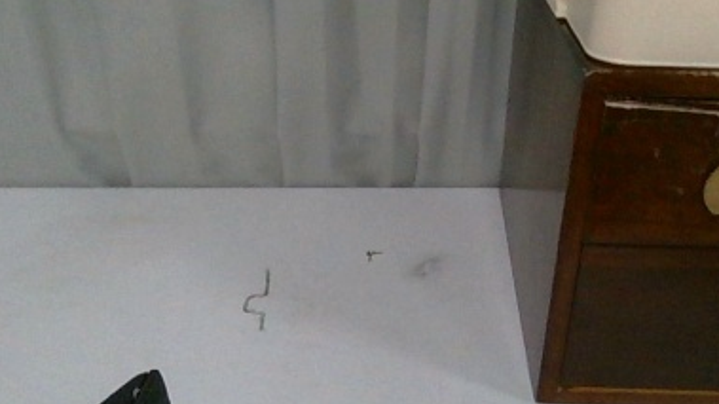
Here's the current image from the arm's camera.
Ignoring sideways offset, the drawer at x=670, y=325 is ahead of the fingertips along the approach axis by 26.6cm.
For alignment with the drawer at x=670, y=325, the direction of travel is right.
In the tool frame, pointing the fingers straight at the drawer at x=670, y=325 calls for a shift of 15.2cm to the right and 19.8cm down.
